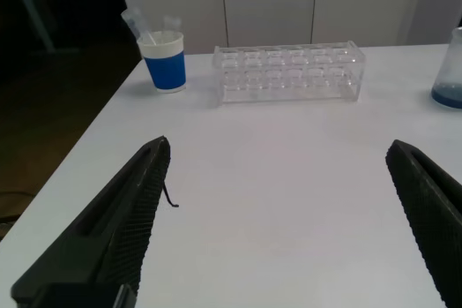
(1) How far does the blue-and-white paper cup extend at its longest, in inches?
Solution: 4.2
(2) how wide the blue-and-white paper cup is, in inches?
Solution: 2.4
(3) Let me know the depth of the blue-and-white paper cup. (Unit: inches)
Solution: 18.6
